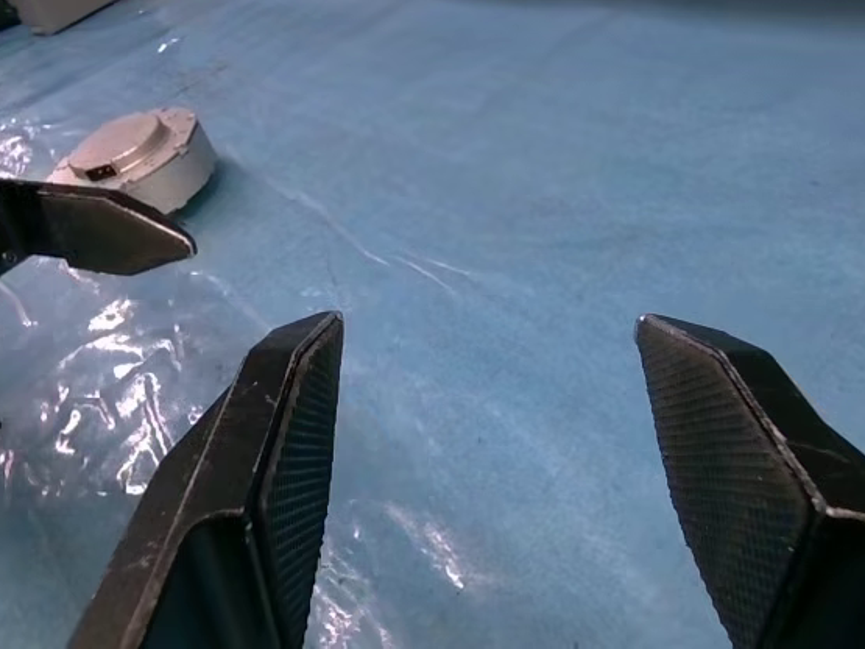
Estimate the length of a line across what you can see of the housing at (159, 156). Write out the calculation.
Actual span ≈ 7.3 cm
Edge pixels: (88, 136), (212, 171)
Span in the image = √((212 - 88)² + (171 - 136)²) = 129 px
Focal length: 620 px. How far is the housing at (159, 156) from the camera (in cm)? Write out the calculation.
Depth = focal length · actual span / span in the image = 620 · 7.3 / 129 = 35.1 cm
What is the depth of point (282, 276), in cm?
29.1
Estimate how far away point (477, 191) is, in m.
0.300
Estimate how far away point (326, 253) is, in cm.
29.6
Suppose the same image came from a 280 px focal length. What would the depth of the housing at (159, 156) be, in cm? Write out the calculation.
Depth = focal length · actual span / span in the image = 280 · 7.3 / 129 = 15.8 cm
